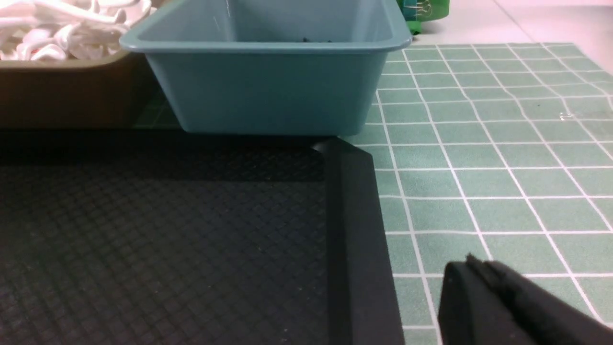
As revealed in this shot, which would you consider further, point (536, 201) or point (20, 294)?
point (536, 201)

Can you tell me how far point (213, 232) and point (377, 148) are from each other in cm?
17.9

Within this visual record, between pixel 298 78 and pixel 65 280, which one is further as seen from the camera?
pixel 298 78

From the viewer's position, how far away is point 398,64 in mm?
568

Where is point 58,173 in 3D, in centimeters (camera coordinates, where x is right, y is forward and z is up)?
(-22.6, 38.5, 0.6)

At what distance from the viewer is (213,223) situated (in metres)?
0.33

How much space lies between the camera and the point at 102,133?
0.42m

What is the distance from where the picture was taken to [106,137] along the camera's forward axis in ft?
1.37

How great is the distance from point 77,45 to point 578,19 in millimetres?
722

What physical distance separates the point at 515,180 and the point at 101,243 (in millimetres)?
337

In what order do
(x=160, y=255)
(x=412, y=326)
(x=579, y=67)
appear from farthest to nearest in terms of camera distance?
(x=579, y=67), (x=160, y=255), (x=412, y=326)

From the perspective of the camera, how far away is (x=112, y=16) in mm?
441

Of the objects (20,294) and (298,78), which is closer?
(20,294)

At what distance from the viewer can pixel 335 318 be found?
263mm

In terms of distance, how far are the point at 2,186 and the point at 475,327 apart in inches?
16.29

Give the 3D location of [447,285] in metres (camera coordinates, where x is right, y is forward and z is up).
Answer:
(0.030, 0.100, -0.024)

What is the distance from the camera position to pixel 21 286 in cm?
28.6

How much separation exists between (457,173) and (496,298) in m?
0.31

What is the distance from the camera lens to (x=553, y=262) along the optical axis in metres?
0.31

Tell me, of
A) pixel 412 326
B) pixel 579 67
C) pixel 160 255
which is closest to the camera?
pixel 412 326

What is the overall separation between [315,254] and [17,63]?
11.67 inches

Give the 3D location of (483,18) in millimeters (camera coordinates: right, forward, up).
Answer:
(271, 705, 261)

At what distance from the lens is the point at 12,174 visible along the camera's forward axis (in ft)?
1.26
